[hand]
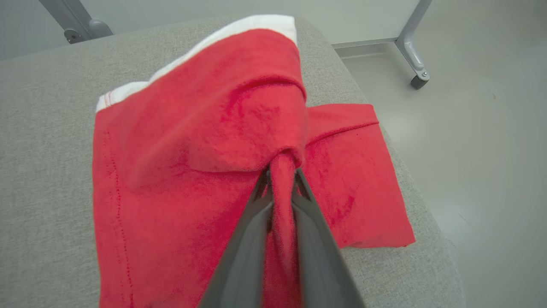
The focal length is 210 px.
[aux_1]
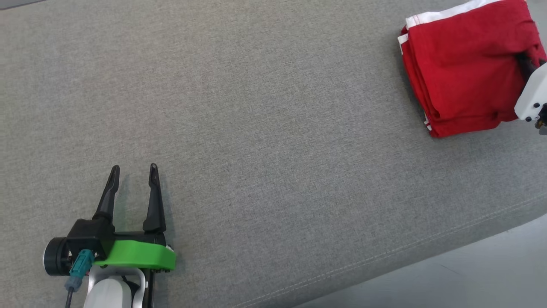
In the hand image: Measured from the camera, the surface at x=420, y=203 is 0.212 m away.
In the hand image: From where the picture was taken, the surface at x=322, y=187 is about 0.179 m away.
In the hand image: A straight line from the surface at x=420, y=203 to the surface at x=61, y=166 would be 0.353 m long.
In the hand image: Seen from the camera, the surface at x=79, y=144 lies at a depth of 0.201 m.
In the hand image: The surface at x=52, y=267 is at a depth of 0.158 m.
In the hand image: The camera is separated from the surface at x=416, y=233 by 0.202 m.
